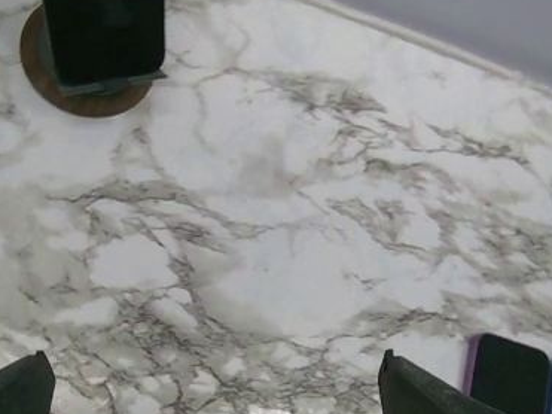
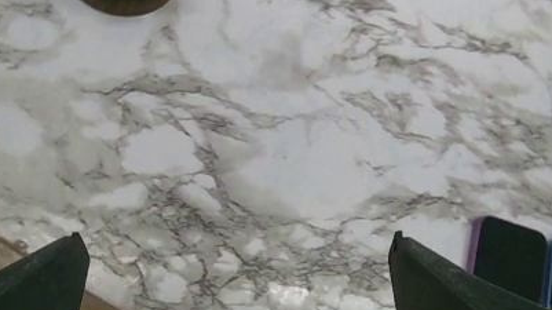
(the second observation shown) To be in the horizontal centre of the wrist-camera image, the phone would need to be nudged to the left.
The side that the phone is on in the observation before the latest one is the right.
